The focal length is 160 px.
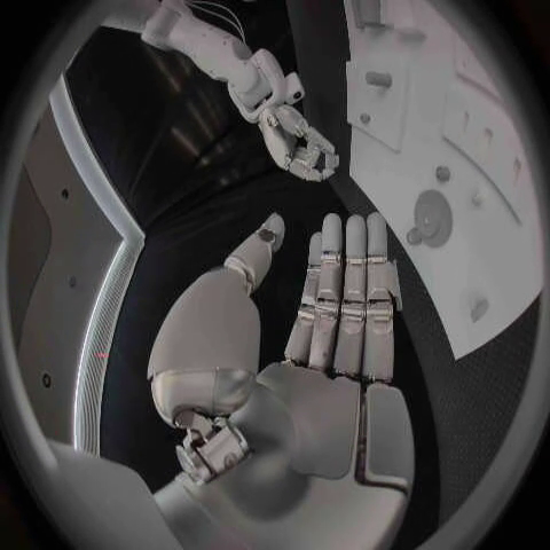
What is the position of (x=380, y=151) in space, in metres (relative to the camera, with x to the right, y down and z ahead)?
(0.189, -0.181, 0.218)

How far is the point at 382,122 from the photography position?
0.569 ft

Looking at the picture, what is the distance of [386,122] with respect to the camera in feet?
0.538

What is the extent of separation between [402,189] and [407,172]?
2.9cm

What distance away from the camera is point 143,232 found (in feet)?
4.614

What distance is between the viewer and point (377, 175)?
26.0 centimetres

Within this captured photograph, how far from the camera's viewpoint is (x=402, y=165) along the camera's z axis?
0.179 meters

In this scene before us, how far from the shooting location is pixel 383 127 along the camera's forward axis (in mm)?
177

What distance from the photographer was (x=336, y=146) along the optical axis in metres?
0.398

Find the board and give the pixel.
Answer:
(458, 172)

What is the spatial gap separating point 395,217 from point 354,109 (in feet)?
0.625

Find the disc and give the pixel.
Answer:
[431,213]

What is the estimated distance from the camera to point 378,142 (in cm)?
21.4

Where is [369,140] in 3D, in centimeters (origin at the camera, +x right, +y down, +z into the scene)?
(18.2, -21.5, 23.8)
